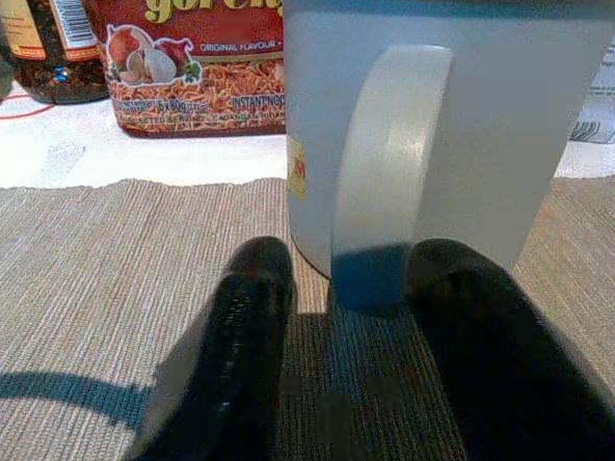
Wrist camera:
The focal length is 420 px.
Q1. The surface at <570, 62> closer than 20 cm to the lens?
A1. Yes

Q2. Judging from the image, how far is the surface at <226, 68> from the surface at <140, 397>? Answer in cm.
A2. 14.8

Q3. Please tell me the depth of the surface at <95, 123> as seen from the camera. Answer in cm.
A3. 22.8

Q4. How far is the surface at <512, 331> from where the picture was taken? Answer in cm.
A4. 6.6

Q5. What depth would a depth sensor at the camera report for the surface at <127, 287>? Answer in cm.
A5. 12.1

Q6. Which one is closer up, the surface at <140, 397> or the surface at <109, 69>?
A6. surface at <140, 397>

